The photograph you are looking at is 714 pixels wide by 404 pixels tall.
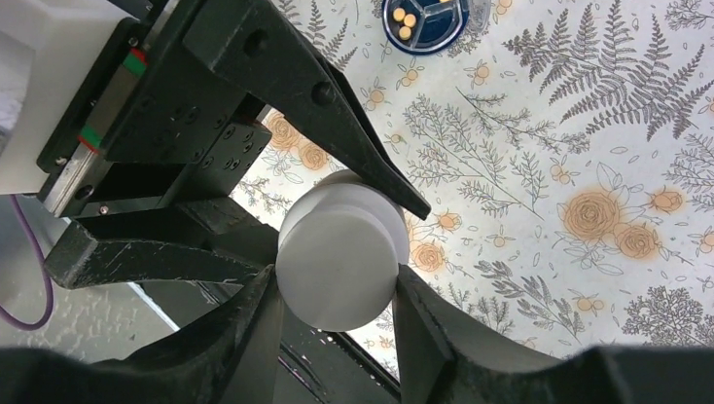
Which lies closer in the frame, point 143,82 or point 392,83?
point 143,82

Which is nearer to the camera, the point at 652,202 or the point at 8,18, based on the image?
the point at 8,18

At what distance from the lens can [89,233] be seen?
0.372 ft

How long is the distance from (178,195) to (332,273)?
74 millimetres

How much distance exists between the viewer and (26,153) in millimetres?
108

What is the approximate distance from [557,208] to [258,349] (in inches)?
13.43

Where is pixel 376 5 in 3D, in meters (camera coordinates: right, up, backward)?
(0.018, 0.179, -0.390)

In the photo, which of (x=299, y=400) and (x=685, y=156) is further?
(x=299, y=400)

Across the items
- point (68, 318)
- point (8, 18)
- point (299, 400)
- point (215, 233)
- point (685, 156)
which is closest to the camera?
point (8, 18)

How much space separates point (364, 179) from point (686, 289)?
0.338 m

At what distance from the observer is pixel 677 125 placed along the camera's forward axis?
0.345m

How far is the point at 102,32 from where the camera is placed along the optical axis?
103mm

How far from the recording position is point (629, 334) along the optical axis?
364 mm

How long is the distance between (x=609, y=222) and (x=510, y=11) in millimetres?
197

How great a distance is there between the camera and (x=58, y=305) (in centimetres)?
50.5

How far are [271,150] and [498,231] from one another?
231 millimetres

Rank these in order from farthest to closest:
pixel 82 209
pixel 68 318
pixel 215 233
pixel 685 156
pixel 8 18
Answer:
pixel 68 318 > pixel 685 156 > pixel 215 233 > pixel 82 209 > pixel 8 18

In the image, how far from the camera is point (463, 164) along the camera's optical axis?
384mm

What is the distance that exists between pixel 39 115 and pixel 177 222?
2.33 inches

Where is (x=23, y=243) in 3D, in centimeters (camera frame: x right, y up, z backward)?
(-42.1, -5.3, -50.7)

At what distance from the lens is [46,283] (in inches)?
19.16

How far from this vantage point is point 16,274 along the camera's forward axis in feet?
1.692

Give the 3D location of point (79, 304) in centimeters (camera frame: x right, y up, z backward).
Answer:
(-34.3, -12.6, -49.7)
